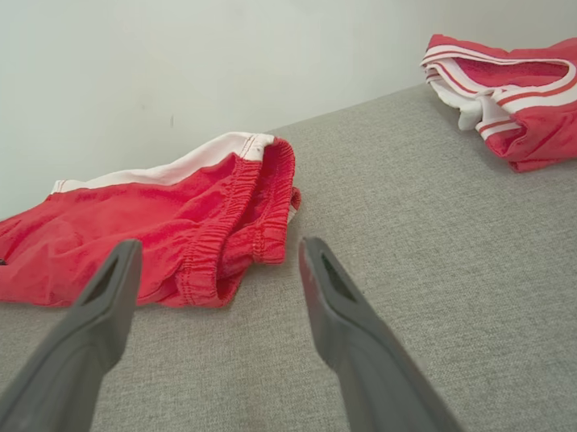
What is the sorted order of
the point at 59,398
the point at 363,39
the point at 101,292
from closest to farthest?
the point at 59,398 < the point at 101,292 < the point at 363,39

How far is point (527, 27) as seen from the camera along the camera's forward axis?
60.6cm

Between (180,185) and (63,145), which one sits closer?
(180,185)

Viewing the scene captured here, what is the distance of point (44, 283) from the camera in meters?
0.241

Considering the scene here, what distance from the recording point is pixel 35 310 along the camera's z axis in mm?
259

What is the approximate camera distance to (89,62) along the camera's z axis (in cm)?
54.7

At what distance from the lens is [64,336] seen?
0.071m

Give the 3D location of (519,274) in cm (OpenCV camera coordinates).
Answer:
(11.2, 2.9, 20.5)

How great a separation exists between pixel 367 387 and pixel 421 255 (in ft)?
0.552

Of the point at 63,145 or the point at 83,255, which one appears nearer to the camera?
the point at 83,255

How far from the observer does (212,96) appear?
1.959 feet

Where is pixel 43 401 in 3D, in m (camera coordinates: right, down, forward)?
(-0.039, 0.030, 0.057)

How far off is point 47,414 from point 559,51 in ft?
1.326

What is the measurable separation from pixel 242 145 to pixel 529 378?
7.62 inches

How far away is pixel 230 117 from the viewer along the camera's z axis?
0.616 meters

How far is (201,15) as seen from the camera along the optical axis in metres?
0.540

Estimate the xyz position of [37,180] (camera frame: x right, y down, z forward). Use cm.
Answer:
(-42.7, -6.3, 62.3)

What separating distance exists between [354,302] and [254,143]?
18.0cm

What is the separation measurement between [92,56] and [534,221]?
1.874 feet

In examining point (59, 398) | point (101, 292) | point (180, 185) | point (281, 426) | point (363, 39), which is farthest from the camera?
point (363, 39)

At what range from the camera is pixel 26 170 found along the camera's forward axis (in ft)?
2.010

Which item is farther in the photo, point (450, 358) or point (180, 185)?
point (180, 185)

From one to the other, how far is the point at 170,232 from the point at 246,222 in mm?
46
